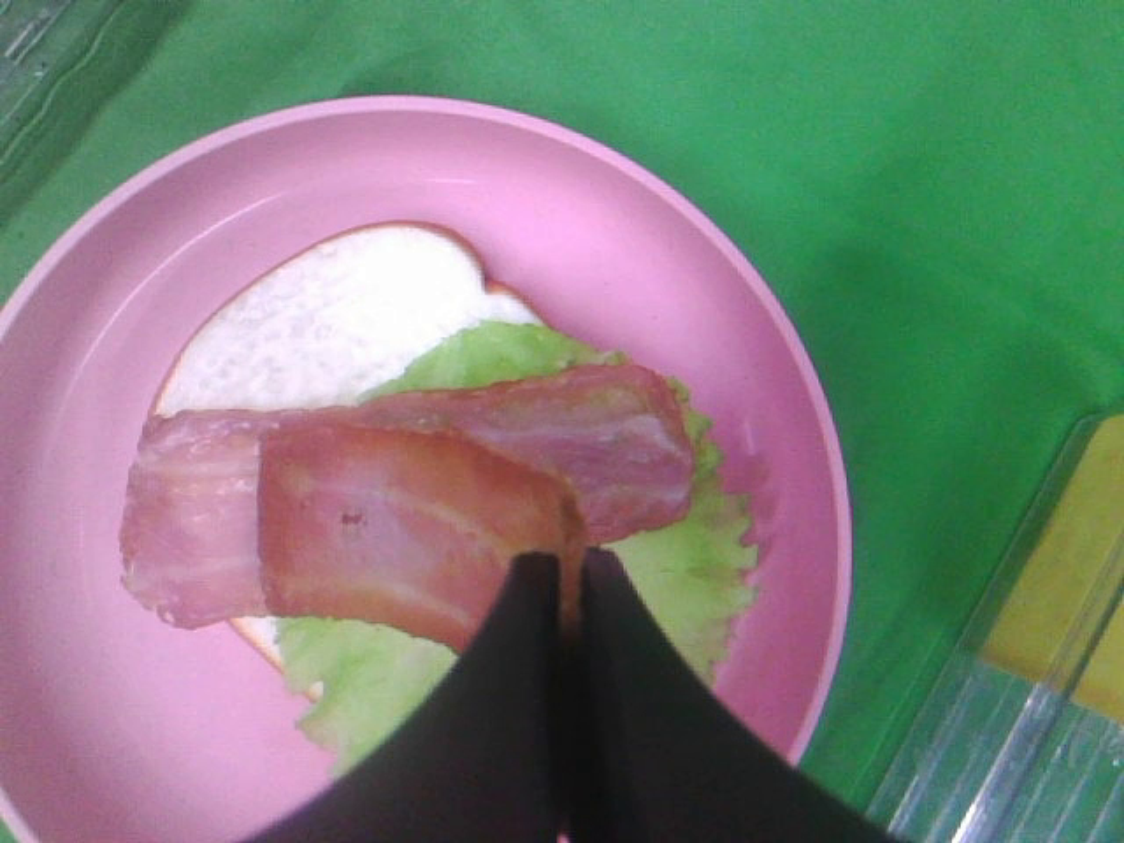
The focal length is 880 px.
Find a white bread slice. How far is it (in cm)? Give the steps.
Location: (329, 325)
Endpoints: (155, 401), (478, 259)
Span in the image = √((478 − 155)² + (401 − 259)²) = 353 px
Actual span ≈ 8.1 cm
Distance from the camera = focal length × actual span ÷ span in the image = 880 × 8.1 ÷ 353 = 20.2 cm
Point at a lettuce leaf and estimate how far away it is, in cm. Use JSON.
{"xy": [373, 671], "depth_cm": 20.1}
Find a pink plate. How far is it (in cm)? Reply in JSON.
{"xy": [146, 729], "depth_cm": 21.0}
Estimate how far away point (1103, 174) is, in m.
0.263
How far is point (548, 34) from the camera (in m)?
0.238
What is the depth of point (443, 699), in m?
0.081
